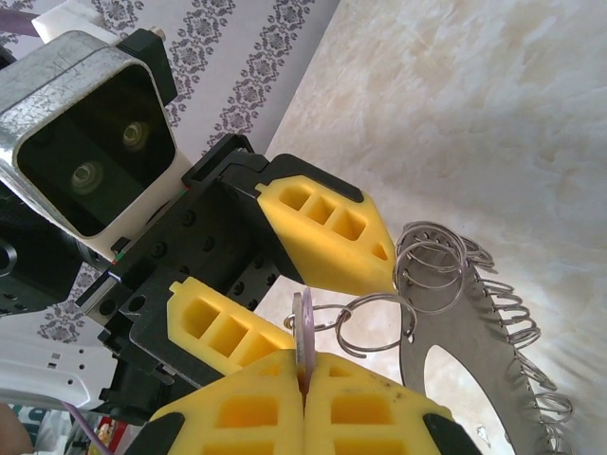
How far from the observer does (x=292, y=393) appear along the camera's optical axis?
0.07 m

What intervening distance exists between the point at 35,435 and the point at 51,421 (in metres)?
0.06

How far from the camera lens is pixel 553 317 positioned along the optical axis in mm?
213

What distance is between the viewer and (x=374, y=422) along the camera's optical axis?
0.07 m

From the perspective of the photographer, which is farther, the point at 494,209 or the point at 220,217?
the point at 494,209

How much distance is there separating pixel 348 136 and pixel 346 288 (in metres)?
0.38

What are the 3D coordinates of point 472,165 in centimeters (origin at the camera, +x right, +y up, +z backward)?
(13.8, 5.4, -30.4)

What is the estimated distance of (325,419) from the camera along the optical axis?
6.2 centimetres

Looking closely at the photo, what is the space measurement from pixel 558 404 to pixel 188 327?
198mm

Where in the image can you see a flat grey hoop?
(427, 313)

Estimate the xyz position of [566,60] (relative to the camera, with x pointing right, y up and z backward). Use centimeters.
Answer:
(19.2, 12.5, -27.0)

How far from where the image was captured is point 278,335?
11.1cm

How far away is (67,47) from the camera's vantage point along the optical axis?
0.315 ft

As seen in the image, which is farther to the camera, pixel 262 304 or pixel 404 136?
pixel 262 304

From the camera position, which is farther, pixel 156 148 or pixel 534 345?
pixel 534 345

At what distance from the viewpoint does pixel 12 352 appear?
0.39 metres

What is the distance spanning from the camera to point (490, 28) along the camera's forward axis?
34.8cm

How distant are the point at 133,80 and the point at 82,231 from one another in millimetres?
52
